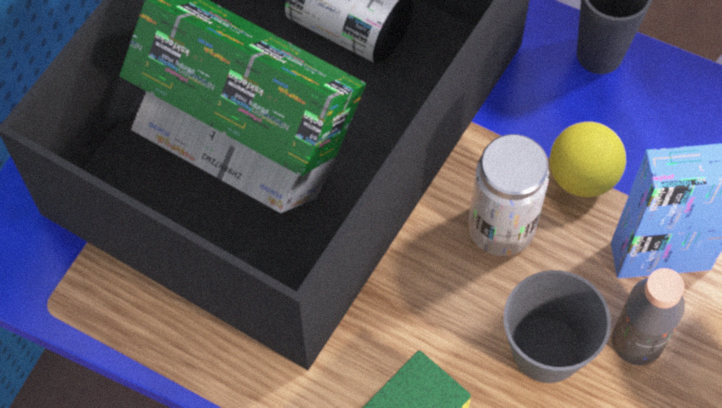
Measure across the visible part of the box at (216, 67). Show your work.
Real size ≈ 20.3 cm
Endpoints: (136, 25), (344, 135)
Size in the image = √((344 − 136)² + (135 − 25)²) = 235 px
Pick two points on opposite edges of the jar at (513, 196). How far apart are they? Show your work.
Real size ≈ 6.1 cm
Endpoints: (474, 186), (541, 203)
Size in the image = √((541 − 474)² + (203 − 186)²) = 69 px
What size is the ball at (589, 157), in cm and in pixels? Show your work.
Real size ≈ 6.8 cm
Endpoints: (561, 186), (614, 133)
Size in the image = √((614 − 561)² + (186 − 133)²) = 75 px
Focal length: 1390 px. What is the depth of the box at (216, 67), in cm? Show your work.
Depth = focal length × real size ÷ size in the image = 1390 × 20.3 ÷ 235 = 120.1 cm
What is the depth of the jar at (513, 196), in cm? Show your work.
Depth = focal length × real size ÷ size in the image = 1390 × 6.1 ÷ 69 = 122.9 cm
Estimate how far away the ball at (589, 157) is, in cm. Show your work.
Depth = focal length × real size ÷ size in the image = 1390 × 6.8 ÷ 75 = 126.0 cm
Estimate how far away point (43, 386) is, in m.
1.925
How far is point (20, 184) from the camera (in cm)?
133.4
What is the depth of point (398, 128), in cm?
135.2
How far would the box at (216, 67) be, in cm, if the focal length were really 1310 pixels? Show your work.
Depth = focal length × real size ÷ size in the image = 1310 × 20.3 ÷ 235 = 113.2 cm
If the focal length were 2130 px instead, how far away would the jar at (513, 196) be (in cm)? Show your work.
Depth = focal length × real size ÷ size in the image = 2130 × 6.1 ÷ 69 = 188.3 cm
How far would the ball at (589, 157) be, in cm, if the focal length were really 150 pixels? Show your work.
Depth = focal length × real size ÷ size in the image = 150 × 6.8 ÷ 75 = 13.6 cm
